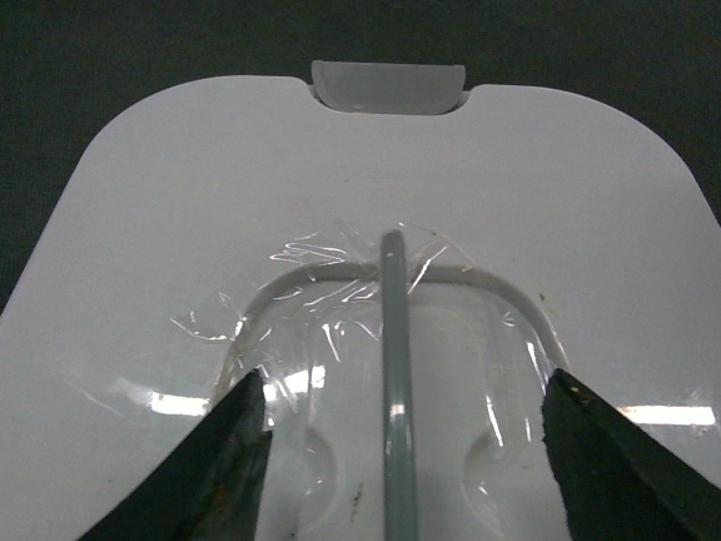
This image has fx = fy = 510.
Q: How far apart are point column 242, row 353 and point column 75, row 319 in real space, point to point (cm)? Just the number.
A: 4.7
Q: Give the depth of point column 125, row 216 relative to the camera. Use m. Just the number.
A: 0.161
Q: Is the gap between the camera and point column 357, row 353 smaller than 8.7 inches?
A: Yes.
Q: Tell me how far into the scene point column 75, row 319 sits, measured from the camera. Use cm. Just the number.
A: 14.0
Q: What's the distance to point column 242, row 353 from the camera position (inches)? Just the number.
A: 5.5
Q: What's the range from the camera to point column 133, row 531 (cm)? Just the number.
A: 6.1
